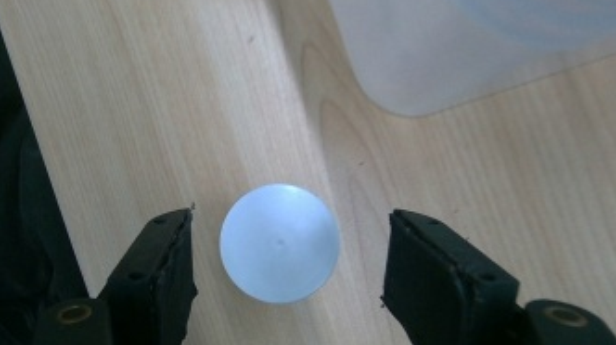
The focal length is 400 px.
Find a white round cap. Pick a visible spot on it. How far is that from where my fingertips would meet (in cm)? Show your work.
Where the fingertips would meet: pixel (287, 236), depth ≈ 11.2 cm
White round cap: pixel (279, 232), depth ≈ 13.5 cm
Ahead = object depth − fingertip depth = 13.5 − 11.2 = 2.3 cm
Right of the fingertips ≈ -0.1 cm
Down from the fingertips ≈ 0.0 cm
Distance = √(ahead² + right² + down²) = √(2.3² + (-0.1)² + 0.0²) = 2.3 cm
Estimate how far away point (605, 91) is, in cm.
19.2
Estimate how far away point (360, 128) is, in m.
0.190
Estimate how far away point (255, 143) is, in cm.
18.9
